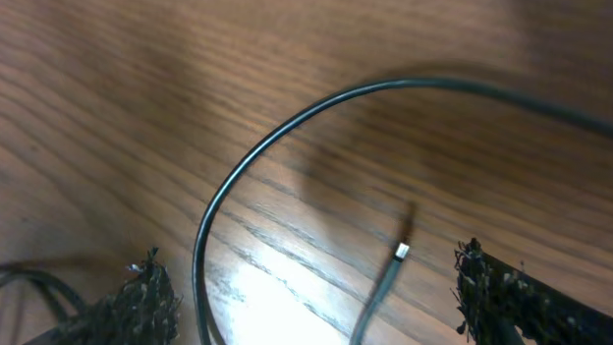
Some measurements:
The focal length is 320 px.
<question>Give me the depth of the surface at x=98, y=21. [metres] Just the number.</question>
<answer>0.183</answer>
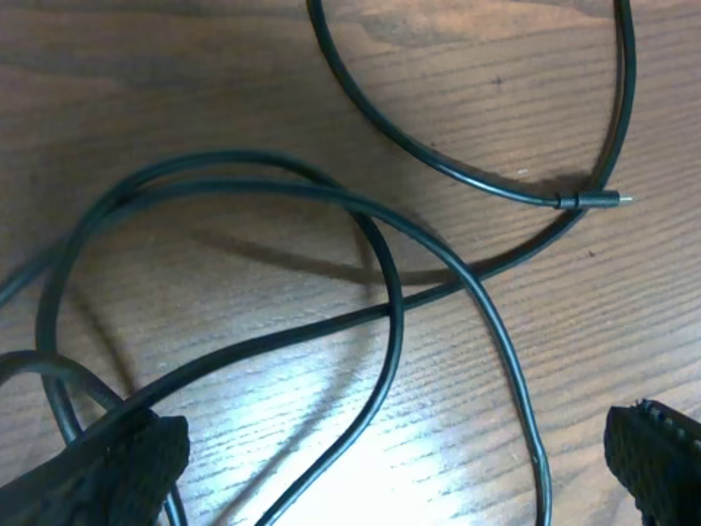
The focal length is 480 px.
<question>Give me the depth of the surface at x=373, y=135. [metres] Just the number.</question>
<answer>0.167</answer>
